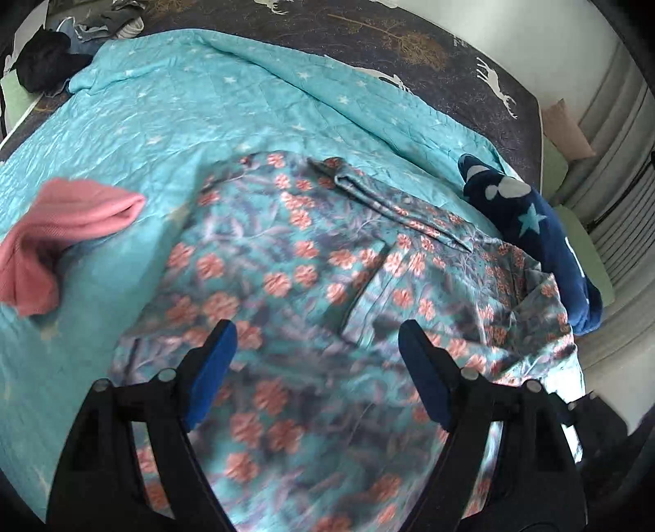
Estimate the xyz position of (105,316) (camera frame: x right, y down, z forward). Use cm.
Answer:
(-13.7, 3.7, 11.7)

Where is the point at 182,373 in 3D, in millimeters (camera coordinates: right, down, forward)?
(-46, 39, 71)

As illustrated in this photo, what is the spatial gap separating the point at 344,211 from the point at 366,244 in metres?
0.037

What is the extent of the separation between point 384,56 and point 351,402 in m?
0.868

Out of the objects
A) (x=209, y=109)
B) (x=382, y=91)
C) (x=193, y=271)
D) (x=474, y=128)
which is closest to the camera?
(x=193, y=271)

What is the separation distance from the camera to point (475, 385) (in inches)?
2.45

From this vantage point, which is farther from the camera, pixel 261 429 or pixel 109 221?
pixel 109 221

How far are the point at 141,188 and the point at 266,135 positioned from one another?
167 mm

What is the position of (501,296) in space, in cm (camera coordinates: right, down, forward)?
(22.4, 4.6, 24.2)

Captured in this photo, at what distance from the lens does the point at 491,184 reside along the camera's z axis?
13.69 inches

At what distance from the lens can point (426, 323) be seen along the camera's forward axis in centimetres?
18.4

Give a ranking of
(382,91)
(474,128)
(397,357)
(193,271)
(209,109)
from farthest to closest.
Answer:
(474,128) > (382,91) > (209,109) > (397,357) > (193,271)

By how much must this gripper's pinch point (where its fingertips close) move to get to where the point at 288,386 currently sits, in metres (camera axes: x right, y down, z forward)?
(-0.016, 0.036, -0.004)

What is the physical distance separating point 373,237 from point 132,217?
20.8cm

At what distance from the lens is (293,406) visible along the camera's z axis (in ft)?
0.395

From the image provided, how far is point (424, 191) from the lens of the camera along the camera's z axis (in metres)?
0.324

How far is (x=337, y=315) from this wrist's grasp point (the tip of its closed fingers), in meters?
0.038

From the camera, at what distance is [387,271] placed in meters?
0.203

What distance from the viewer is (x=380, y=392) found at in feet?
0.450

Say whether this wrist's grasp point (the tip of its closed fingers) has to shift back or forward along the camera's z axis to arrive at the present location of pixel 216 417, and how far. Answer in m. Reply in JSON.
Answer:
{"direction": "back", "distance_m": 0.027}

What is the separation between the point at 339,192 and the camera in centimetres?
23.9

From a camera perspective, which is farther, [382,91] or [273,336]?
[382,91]

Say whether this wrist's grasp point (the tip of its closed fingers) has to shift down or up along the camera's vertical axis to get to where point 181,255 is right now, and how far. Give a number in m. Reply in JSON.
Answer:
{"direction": "up", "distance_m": 0.036}

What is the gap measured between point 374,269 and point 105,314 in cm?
20.3

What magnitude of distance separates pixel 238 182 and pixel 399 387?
190 mm

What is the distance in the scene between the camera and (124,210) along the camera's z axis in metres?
0.156

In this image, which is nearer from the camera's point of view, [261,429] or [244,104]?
[261,429]
